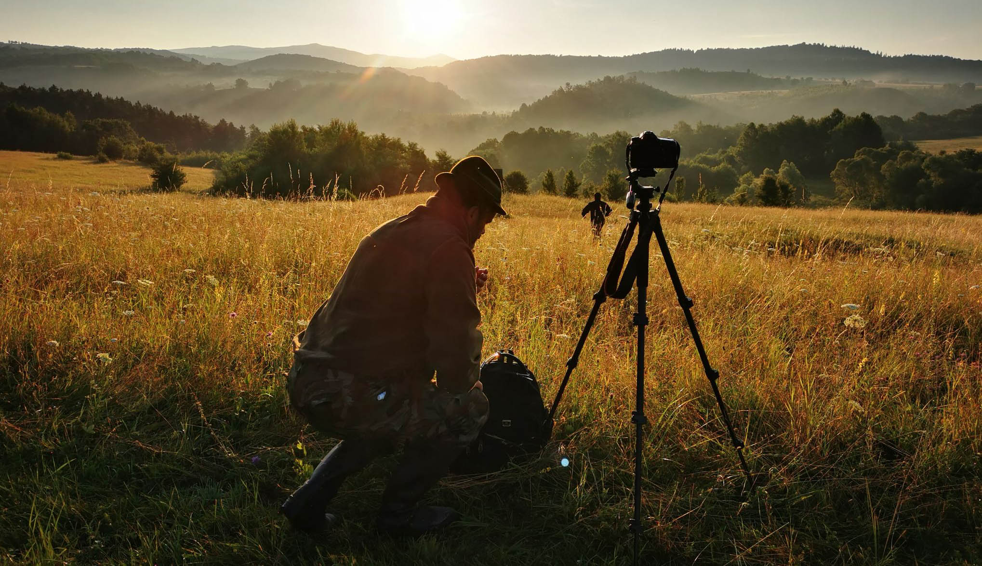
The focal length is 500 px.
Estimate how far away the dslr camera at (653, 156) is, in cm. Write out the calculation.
Edges: (627, 152), (680, 152)
Actual size ≈ 29.1 cm
Size in the image = 680 - 627 = 53 px
Distance from the camera = focal length * actual size / size in the image = 500 * 29.1 / 53 = 274.5 cm
